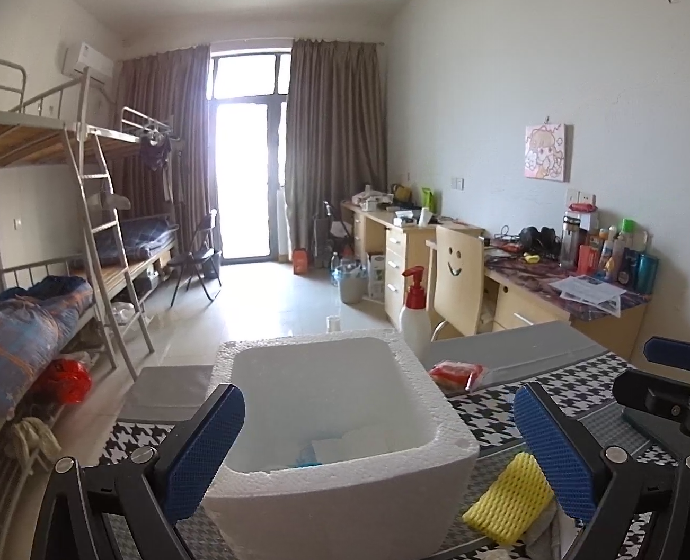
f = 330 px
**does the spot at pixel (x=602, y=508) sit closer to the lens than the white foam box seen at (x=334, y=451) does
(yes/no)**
yes

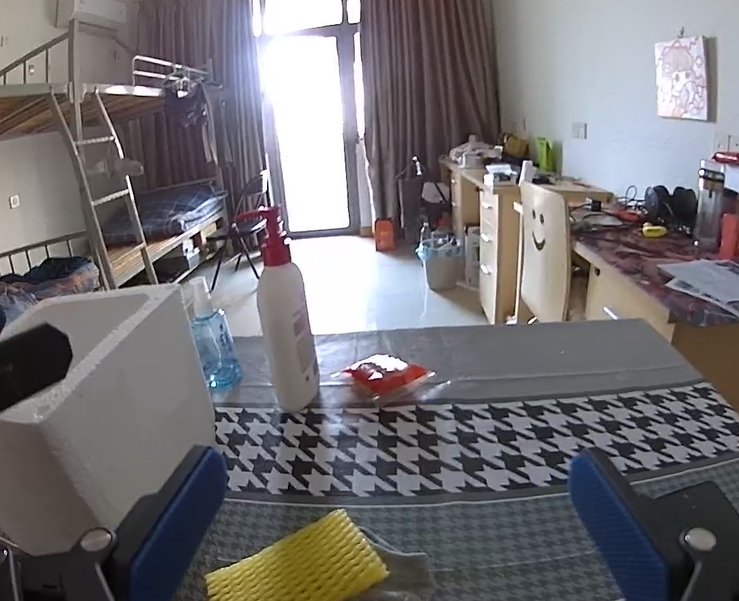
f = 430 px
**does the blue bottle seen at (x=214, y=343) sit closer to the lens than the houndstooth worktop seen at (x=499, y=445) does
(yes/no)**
no

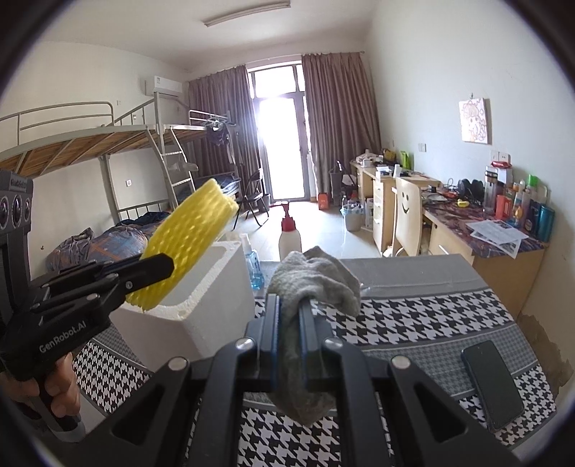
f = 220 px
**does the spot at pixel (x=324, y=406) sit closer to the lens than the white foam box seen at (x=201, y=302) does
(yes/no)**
yes

